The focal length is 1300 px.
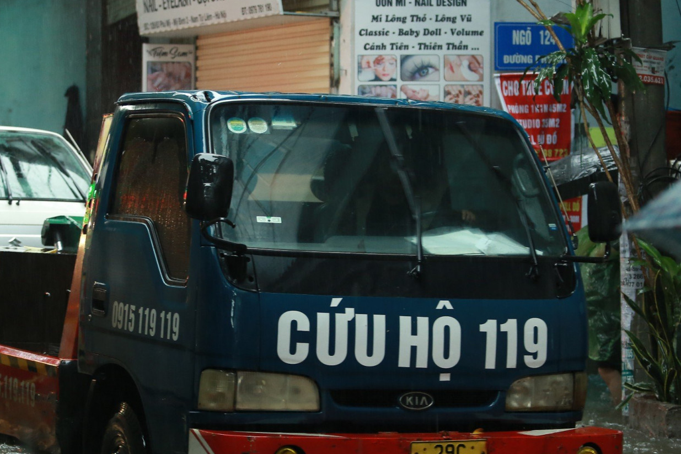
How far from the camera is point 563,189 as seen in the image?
10.8m

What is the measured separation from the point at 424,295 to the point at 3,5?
14.9 meters

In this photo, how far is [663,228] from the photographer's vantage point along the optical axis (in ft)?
8.66

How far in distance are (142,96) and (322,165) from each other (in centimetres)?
107

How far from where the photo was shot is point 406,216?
5.52m

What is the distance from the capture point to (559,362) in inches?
221

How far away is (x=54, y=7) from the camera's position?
19.2m

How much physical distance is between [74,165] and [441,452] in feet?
20.1

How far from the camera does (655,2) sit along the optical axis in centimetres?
928

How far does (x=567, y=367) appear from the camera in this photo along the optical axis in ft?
18.5

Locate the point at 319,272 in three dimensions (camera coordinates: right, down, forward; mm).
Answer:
(-84, 182, 5210)

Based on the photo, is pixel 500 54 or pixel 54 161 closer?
pixel 54 161

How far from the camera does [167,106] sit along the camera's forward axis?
5.80 meters

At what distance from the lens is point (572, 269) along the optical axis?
5.67 metres

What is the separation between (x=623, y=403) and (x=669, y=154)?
237 cm

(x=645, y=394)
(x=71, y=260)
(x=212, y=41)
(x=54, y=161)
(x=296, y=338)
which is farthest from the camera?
(x=212, y=41)

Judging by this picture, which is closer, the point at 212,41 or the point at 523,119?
the point at 523,119

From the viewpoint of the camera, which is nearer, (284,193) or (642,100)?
(284,193)

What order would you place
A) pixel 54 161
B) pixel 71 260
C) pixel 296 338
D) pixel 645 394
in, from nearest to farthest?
1. pixel 296 338
2. pixel 71 260
3. pixel 645 394
4. pixel 54 161

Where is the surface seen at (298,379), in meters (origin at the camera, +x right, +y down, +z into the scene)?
(-0.17, 0.61, 5.17)

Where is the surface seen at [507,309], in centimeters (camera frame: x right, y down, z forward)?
(69, 34, 547)

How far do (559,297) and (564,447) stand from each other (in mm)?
633

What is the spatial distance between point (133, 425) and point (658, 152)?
4.94 meters
